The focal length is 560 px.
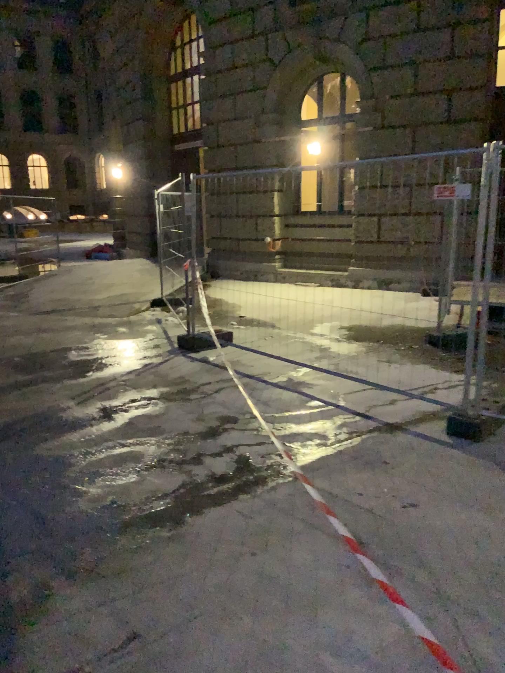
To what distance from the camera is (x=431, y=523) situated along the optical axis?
2785mm

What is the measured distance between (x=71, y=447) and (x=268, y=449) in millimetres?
1309

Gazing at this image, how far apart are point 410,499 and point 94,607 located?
5.57ft

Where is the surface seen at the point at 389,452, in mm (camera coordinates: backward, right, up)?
(-3621, 892, -797)

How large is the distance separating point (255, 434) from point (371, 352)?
1.37m

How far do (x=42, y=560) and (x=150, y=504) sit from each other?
63 centimetres

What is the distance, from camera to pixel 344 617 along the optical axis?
2137mm

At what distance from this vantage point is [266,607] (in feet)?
7.19

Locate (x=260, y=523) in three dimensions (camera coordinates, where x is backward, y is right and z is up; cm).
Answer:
(-281, 5, -97)

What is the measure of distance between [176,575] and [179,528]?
37 cm

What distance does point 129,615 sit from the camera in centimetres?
215

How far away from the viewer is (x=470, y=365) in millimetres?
3881

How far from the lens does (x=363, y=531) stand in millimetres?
2721

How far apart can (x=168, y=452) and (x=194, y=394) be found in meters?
1.09

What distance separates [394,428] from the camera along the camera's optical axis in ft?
13.1

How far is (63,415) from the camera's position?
428 centimetres

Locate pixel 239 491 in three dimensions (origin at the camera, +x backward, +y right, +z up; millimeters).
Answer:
(-3135, -68, -911)

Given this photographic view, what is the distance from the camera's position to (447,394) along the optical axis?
13.7 ft
